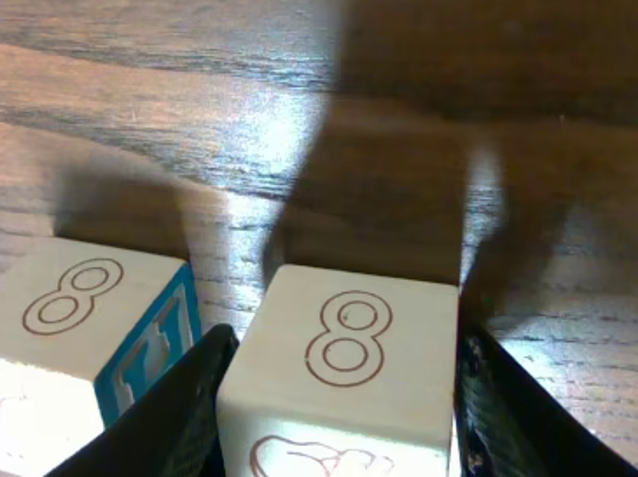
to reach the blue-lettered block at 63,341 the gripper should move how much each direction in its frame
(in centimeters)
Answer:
left: 4.1 centimetres / up: 1.1 centimetres / back: 0.6 centimetres
